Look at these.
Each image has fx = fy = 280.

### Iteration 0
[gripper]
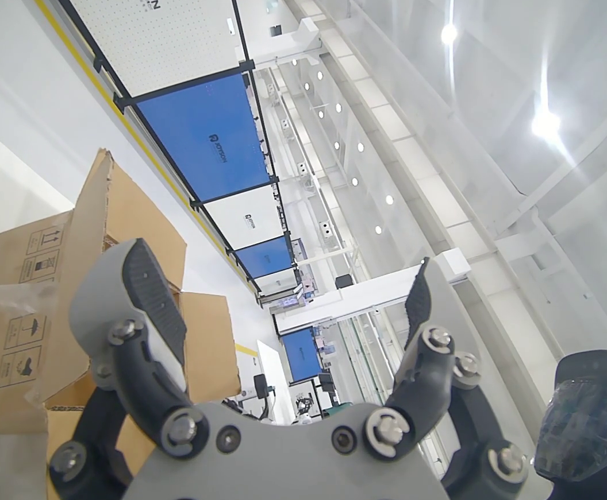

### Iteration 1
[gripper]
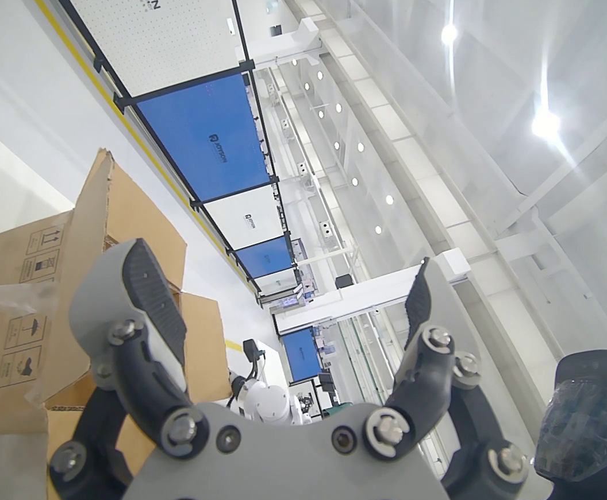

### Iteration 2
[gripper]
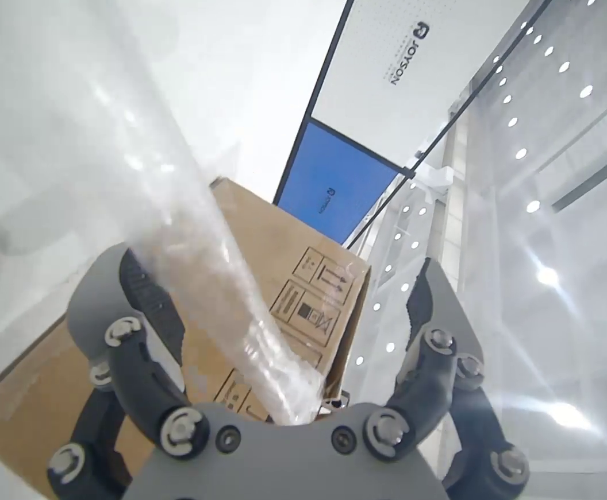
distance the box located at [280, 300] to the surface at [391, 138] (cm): 241.3
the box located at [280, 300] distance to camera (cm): 20.6
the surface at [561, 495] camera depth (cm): 348.1
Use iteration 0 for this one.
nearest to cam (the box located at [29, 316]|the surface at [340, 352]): box located at [29, 316]
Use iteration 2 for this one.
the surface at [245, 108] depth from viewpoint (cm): 23.1
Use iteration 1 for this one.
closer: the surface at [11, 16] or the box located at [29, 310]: box located at [29, 310]
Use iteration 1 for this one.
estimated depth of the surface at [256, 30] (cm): 722.0
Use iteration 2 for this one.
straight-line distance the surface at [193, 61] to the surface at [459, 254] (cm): 718.1
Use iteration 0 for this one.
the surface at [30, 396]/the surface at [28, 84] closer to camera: surface at [30, 396]
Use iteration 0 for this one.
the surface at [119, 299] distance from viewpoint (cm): 7.9
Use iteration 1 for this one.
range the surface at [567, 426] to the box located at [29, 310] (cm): 70.2
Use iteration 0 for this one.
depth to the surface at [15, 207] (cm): 40.1
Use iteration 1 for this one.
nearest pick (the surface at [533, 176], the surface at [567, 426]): surface at [567, 426]
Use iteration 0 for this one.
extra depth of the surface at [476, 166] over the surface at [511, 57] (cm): 128.2
